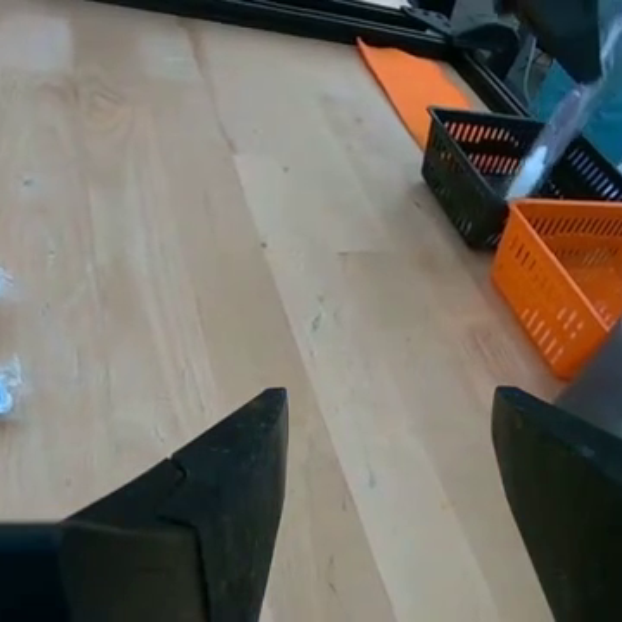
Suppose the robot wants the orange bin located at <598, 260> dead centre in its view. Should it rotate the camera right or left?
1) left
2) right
2

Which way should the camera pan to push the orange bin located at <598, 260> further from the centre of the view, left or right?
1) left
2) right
1

